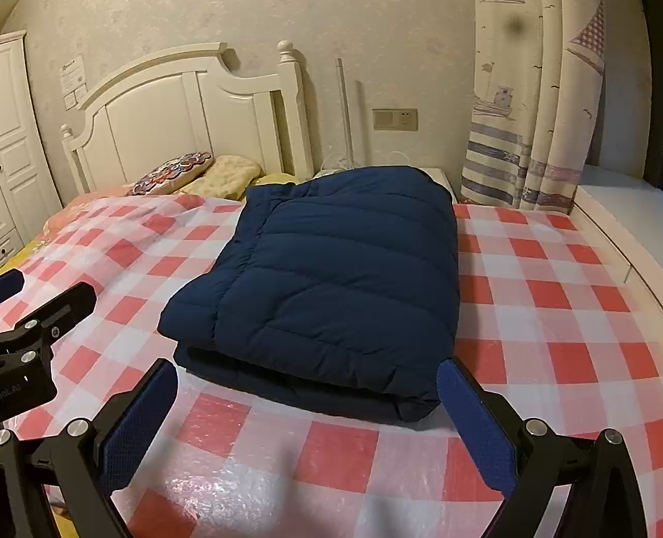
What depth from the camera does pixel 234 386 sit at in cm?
27.8

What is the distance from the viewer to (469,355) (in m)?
0.283

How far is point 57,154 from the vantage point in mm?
1444

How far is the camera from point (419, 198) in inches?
13.82

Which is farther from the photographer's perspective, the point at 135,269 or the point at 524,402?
the point at 135,269

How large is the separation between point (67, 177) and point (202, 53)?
142.0 cm

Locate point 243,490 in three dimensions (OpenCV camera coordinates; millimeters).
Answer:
(-64, 171, 192)

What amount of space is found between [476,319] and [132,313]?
0.449 metres

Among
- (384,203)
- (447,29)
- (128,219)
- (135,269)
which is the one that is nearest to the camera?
(384,203)

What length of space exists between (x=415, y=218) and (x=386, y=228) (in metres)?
0.042

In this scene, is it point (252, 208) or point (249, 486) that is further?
point (252, 208)

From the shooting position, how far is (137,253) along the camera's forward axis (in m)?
0.507

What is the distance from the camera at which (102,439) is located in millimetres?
56

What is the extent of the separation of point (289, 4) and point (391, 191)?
1.099m

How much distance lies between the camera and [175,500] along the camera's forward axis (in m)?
0.179

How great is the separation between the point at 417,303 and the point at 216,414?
0.201 meters

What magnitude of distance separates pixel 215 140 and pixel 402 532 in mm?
1432

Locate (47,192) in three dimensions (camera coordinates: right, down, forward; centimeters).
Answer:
(-202.1, -57.4, 152.4)

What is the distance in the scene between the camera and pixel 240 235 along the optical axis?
1.095 feet

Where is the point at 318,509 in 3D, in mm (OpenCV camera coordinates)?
(-5, 173, 178)

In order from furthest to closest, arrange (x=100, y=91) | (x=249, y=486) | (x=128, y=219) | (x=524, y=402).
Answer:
(x=100, y=91)
(x=128, y=219)
(x=524, y=402)
(x=249, y=486)

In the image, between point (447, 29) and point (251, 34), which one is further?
point (251, 34)

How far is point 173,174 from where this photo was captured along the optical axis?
1.009 metres
